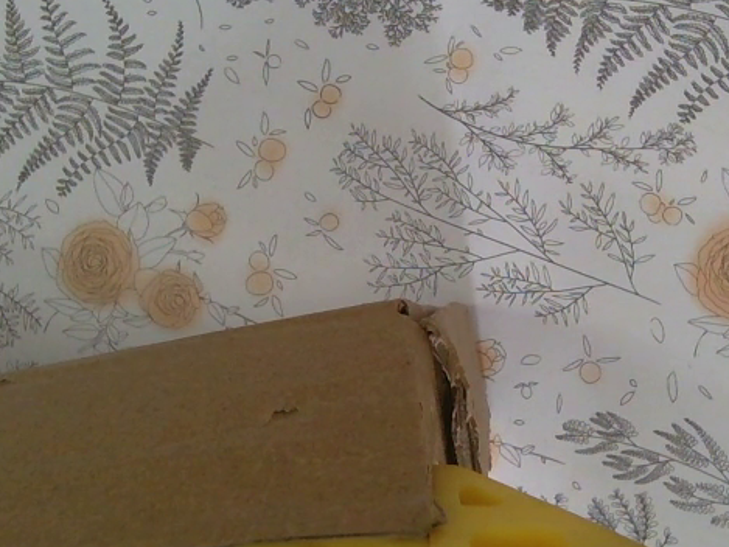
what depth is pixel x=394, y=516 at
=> About 7 centimetres
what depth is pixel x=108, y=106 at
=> About 30 centimetres
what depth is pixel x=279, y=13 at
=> About 29 centimetres
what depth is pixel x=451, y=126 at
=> About 27 centimetres
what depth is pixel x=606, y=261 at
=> About 25 centimetres
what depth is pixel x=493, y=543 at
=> About 7 centimetres
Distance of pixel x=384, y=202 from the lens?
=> About 27 centimetres
